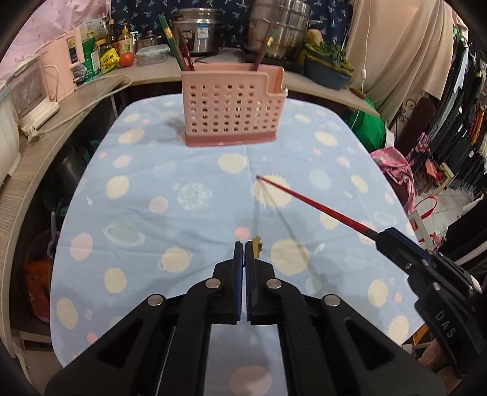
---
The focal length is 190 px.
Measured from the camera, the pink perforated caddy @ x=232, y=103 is 28.2 cm away.
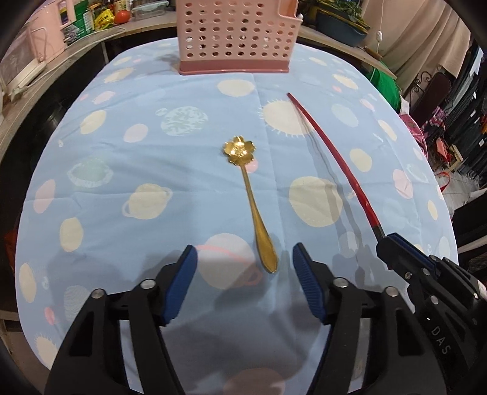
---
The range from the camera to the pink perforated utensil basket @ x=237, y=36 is 19.1 cm.
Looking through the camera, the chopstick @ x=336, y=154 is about 17.0 cm away.
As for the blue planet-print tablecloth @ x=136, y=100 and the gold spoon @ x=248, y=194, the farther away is the blue planet-print tablecloth.
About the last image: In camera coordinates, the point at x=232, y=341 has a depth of 10.3 cm.
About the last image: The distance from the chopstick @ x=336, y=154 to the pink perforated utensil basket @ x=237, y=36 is 21.2 cm.
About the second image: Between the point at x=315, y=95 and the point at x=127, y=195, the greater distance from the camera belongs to the point at x=315, y=95.
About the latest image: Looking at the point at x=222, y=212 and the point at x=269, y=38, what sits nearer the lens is the point at x=222, y=212.
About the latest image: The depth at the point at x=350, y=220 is 15.5 cm.
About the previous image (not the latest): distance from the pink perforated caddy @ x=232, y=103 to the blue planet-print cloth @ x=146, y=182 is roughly 19.2 cm
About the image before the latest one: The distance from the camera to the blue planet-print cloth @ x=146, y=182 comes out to 27.3 cm.
